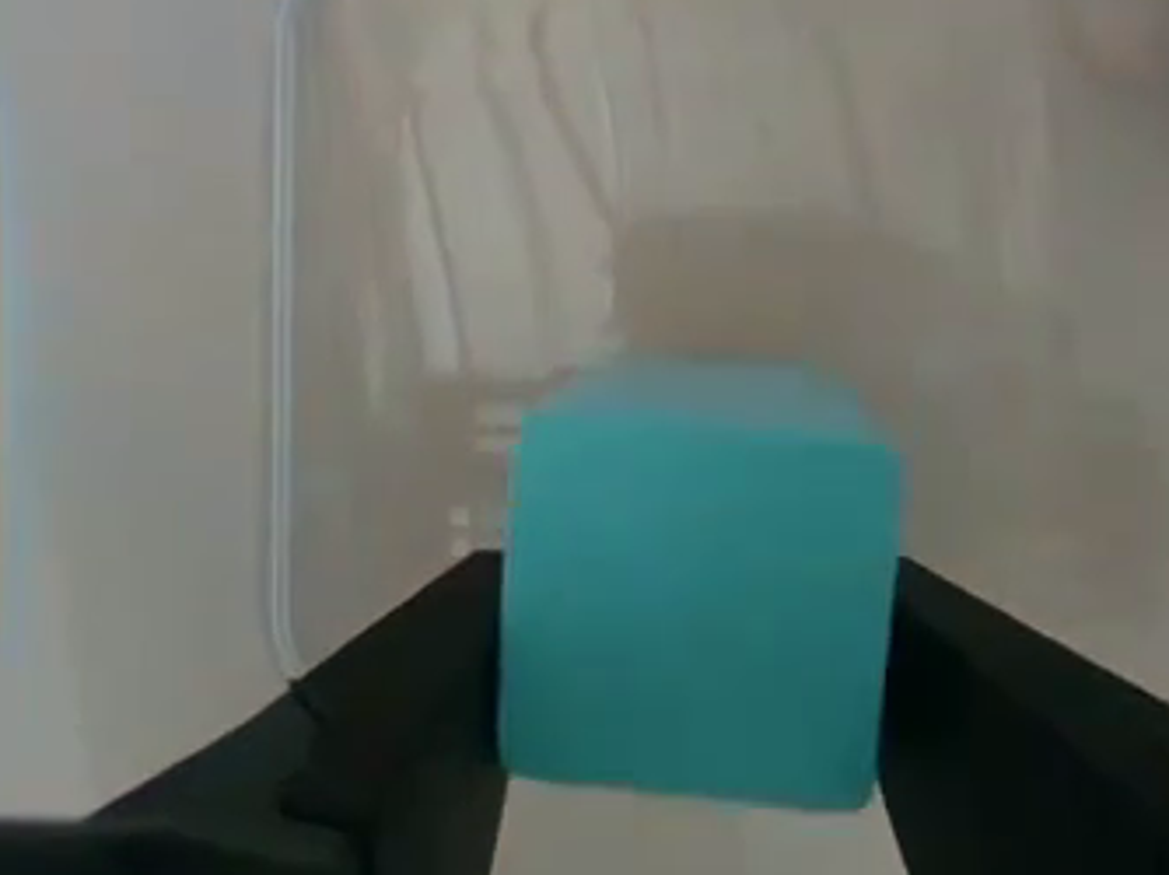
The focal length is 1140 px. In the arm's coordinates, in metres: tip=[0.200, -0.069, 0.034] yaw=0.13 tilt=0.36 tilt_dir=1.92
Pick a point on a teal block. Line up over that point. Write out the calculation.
Teal block: at (705, 586)
Where the gripper would land: (692, 610)
Gap right in the image ≈ 0.001 m
Gap up in the image ≈ 0.006 m
Image right, in the arm's axes = (cos(yaw), sin(yaw)) = (cos(0.13), sin(0.13)) = (0.992, 0.130)
Image up, in the arm's axes = (-sin(yaw), cos(yaw)) = (-0.130, 0.992)
Move = gap right × image right + gap up × image up = 0.001 × (0.992, 0.130) + 0.006 × (-0.130, 0.992) = (0.000, 0.006) m
Goal = tip + move = (0.200, -0.069) + (0.000, 0.006) = (0.200, -0.063) m
Length of the move = √(0.000² + 0.006²) = 0.006 m
Lined up before moving (within 0.02 m)? 0.006 < 0.02, so yes
